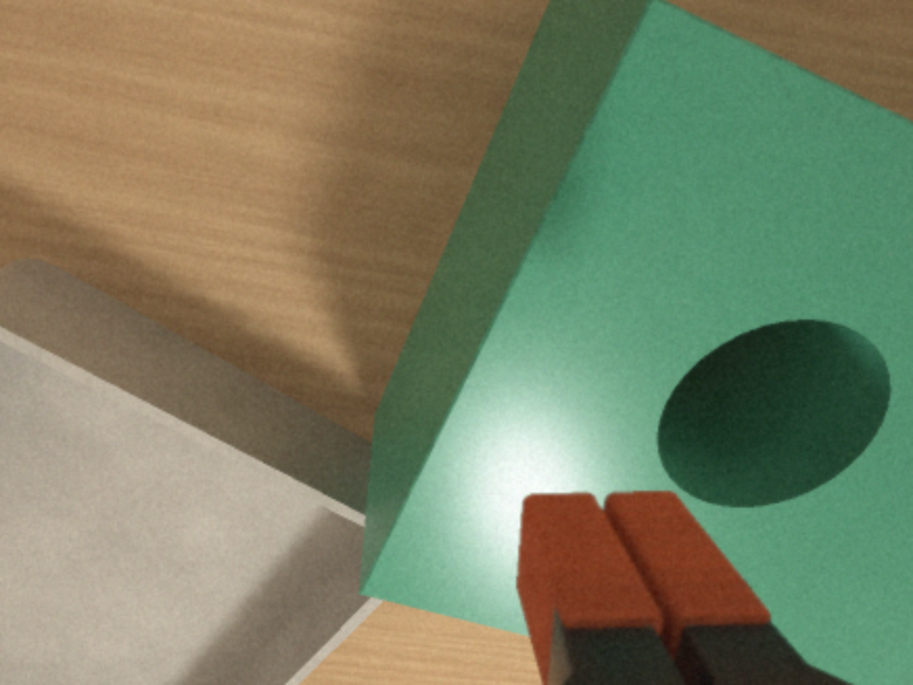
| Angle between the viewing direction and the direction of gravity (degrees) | 28 |
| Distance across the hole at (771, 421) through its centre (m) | 0.043 |
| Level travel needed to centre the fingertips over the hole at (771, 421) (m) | 0.044 |
